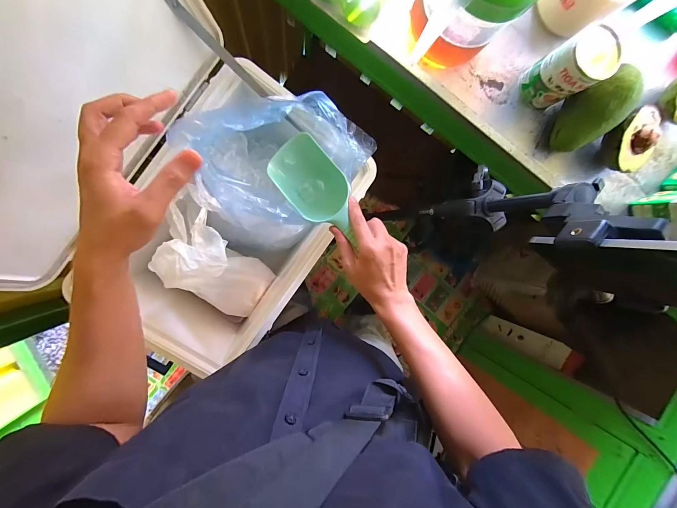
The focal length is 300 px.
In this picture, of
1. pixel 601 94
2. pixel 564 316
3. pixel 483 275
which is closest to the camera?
pixel 601 94

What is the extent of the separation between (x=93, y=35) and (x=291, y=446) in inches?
19.32

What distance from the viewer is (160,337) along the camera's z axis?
0.476 m

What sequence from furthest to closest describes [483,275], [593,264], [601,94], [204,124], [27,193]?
1. [483,275]
2. [593,264]
3. [601,94]
4. [27,193]
5. [204,124]

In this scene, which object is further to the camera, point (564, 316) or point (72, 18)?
point (564, 316)

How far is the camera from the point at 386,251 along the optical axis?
40.1 cm

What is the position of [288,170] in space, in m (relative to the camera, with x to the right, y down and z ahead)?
(-0.082, -0.138, 0.486)

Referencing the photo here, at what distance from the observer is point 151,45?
0.393 m

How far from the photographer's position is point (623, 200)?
538 millimetres

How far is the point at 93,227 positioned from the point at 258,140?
45.0cm

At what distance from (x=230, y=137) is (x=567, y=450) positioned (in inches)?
45.22

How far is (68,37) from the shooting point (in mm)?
331

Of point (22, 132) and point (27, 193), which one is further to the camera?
point (27, 193)

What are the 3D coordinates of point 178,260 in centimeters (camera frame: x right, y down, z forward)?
(-23.6, 1.0, 43.7)

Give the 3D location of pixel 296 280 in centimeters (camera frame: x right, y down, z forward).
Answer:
(-7.5, 4.8, 53.3)

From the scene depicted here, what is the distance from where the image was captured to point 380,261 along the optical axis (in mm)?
399

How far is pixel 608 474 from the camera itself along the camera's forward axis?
0.698 metres

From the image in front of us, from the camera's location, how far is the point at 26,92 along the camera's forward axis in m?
0.326

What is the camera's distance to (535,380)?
1040 mm

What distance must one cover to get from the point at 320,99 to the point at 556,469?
0.476 m

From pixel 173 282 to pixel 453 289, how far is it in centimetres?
125.8

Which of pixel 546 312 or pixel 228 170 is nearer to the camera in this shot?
pixel 228 170

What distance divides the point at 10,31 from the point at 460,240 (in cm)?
134.3
